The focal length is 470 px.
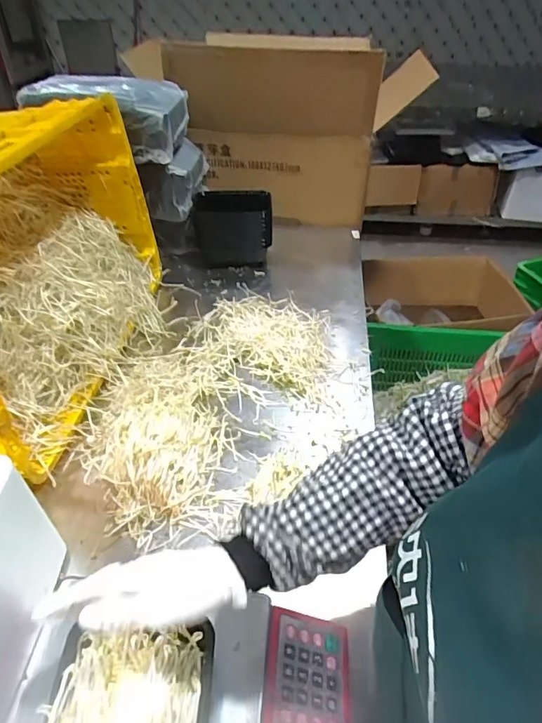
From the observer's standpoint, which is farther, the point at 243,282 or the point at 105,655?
the point at 243,282

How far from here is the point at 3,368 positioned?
2.425ft

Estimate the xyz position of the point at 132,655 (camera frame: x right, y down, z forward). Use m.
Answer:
(-0.108, 0.229, 0.364)

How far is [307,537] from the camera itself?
0.370m

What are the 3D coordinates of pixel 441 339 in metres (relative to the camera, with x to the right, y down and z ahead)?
(0.532, -0.069, 1.450)

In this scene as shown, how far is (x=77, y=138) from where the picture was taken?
0.939 metres

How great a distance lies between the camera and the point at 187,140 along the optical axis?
1.233m

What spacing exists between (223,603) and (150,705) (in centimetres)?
8.7

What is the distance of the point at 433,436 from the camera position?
380mm

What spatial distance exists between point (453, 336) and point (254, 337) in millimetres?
785

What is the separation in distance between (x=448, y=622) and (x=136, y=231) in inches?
39.91

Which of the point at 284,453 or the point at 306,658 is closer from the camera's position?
the point at 306,658

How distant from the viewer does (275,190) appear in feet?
4.663

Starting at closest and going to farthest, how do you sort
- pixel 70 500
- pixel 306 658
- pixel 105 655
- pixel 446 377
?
pixel 105 655, pixel 306 658, pixel 70 500, pixel 446 377

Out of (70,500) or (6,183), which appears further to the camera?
(6,183)

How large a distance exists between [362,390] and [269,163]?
819 millimetres

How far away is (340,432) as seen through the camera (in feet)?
2.566

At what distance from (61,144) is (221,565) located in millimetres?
920

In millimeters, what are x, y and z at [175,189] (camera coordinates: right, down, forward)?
(-226, -410, 1110)

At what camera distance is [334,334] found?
3.245 ft

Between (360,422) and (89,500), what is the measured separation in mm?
447

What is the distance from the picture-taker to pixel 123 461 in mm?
699

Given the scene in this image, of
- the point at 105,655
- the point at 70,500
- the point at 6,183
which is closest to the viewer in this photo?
the point at 105,655
